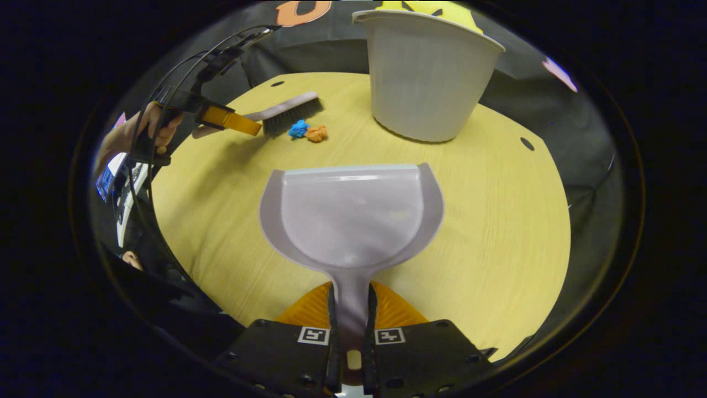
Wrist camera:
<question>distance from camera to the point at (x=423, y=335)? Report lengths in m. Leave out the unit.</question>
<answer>0.063</answer>
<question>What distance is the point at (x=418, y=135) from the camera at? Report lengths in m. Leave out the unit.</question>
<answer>0.244</answer>
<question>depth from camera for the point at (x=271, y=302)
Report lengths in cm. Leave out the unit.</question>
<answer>17.7</answer>
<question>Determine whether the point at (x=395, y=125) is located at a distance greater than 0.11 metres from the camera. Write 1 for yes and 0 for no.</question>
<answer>1</answer>
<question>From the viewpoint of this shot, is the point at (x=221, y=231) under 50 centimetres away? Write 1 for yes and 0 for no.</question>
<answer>1</answer>
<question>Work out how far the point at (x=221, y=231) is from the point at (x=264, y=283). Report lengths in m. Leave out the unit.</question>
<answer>0.117</answer>
